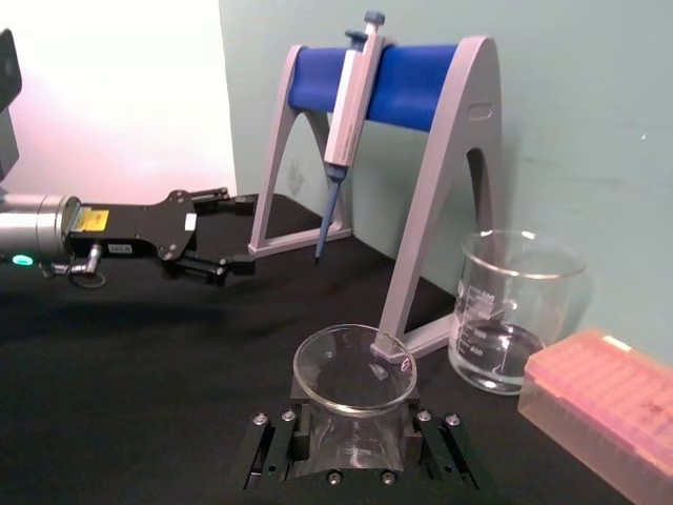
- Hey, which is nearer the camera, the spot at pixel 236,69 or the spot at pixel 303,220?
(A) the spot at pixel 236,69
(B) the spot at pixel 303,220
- B
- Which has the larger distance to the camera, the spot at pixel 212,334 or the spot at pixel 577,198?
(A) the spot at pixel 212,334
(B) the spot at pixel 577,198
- A
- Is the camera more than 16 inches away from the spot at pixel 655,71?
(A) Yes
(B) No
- B
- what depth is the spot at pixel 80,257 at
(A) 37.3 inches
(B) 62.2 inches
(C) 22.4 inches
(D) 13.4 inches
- D
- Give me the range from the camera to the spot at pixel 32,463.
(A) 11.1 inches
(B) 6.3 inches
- A
